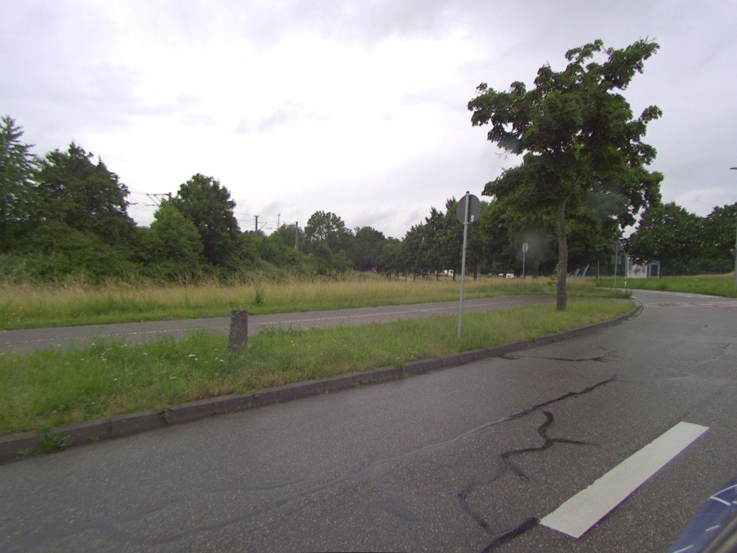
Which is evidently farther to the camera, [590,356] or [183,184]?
[183,184]

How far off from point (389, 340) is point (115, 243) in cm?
3430

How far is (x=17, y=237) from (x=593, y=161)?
36143 millimetres

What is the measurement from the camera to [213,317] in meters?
11.5

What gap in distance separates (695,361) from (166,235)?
3724 cm

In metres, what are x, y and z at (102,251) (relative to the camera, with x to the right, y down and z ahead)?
(-19.23, -1.70, 32.56)

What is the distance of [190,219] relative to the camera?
141 ft

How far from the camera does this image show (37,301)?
10.8 m

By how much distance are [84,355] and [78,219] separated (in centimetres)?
3339

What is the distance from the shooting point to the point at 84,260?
101 ft

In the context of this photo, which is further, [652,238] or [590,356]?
[652,238]

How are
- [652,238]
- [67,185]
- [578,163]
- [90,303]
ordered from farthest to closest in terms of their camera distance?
[652,238], [67,185], [578,163], [90,303]

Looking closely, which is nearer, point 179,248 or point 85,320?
point 85,320

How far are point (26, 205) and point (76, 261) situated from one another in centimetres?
554

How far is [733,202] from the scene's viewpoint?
79280 millimetres

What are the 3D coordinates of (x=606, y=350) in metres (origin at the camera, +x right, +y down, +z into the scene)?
(4.79, 1.43, 9.34)

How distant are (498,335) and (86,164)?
3841 cm

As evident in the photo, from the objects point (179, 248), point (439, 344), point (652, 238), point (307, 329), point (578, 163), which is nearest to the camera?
point (439, 344)

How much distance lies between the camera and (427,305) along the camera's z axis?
55.0 feet

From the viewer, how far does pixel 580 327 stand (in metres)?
12.2

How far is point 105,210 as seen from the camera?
113 ft

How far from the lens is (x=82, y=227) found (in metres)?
33.8

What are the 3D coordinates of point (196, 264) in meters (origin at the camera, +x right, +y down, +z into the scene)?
(-16.98, -1.14, 44.76)
